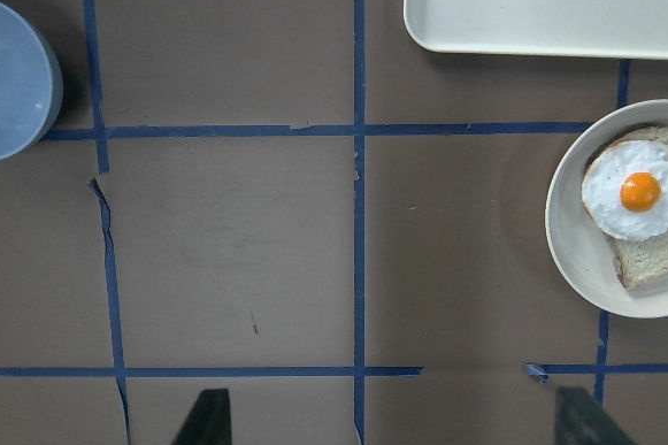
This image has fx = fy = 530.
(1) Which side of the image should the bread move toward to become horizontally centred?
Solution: left
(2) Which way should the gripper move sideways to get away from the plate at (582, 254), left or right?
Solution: left
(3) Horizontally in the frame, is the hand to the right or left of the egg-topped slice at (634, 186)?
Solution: left
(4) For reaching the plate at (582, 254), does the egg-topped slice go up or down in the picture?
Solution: down
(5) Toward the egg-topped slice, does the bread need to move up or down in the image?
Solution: up
